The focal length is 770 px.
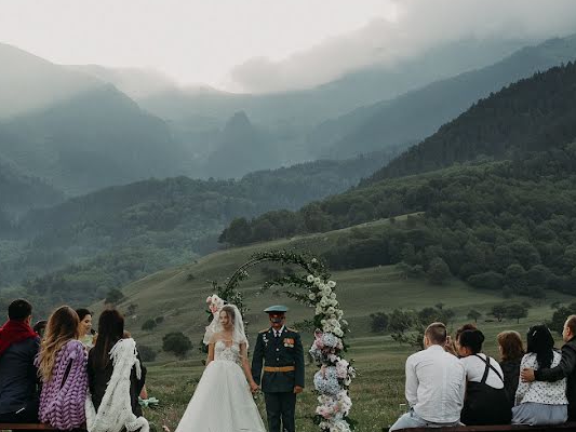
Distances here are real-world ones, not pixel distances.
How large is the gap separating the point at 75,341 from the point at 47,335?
24.3 inches

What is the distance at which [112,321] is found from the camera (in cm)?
1380

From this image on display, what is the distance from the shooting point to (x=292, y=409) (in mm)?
16521

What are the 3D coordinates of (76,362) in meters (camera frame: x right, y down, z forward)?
(-3.83, 2.65, 13.90)

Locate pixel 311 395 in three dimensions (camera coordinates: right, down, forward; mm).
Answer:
(1012, 7734, 33242)

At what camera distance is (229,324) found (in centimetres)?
1628

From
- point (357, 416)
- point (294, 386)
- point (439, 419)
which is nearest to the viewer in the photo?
point (439, 419)

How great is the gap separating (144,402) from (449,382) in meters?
6.16

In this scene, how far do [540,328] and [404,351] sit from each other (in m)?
66.1

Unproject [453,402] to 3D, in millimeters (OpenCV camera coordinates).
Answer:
(2727, 3082, 12840)

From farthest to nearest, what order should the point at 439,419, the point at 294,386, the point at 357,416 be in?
the point at 357,416
the point at 294,386
the point at 439,419

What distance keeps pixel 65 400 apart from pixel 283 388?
184 inches

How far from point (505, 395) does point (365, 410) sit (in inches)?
517

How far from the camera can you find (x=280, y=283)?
19.3 m

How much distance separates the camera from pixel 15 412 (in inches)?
556

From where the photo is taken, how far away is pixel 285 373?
16.3 m

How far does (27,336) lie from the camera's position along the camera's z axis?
1451 cm

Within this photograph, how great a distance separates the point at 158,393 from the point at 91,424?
20.7 m

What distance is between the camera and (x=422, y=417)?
42.4 ft

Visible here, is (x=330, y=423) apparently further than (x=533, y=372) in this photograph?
Yes

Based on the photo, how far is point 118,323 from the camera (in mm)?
13763

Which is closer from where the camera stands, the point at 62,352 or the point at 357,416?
the point at 62,352

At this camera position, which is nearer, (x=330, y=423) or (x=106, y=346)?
(x=106, y=346)
